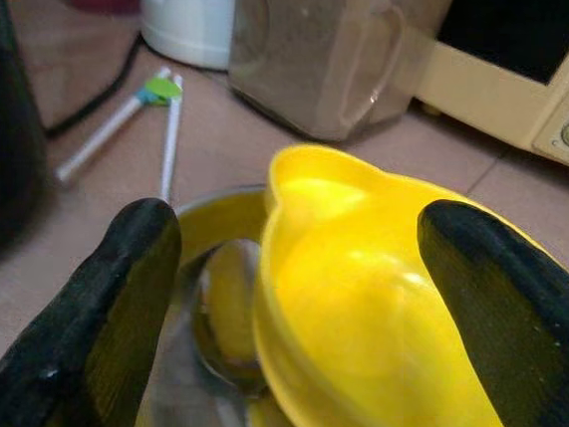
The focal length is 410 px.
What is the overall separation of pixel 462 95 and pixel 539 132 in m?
0.057

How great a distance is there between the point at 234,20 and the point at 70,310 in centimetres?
24.6

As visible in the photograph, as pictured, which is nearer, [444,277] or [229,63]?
[444,277]

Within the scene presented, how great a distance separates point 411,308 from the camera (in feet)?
0.491

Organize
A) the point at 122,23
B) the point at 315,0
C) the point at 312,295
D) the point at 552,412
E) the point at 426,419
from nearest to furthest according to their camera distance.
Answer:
1. the point at 552,412
2. the point at 426,419
3. the point at 312,295
4. the point at 315,0
5. the point at 122,23

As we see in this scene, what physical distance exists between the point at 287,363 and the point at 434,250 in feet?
0.148

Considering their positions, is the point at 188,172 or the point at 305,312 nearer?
the point at 305,312

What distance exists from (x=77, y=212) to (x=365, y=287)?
0.141m

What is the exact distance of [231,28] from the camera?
296 millimetres

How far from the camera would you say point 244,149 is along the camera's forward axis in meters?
0.257

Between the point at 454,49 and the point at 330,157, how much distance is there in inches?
7.19

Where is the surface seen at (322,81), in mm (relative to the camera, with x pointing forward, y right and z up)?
(236, 22, 79)

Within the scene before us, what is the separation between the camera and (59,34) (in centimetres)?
32.8

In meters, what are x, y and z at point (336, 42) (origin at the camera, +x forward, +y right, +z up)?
(0.220, 0.029, 0.095)

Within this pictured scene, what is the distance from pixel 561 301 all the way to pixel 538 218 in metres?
0.230

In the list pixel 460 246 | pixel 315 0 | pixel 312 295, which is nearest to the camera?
pixel 460 246

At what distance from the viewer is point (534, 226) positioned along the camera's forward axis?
0.252m

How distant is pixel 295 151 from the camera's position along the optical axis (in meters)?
0.153

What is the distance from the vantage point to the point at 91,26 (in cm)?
35.1

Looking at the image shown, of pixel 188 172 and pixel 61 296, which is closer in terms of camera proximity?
pixel 61 296

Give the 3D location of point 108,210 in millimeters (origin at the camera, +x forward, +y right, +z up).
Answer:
(199, -88, 2)

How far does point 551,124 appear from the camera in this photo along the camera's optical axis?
26.1 cm

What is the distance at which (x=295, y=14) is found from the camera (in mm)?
227
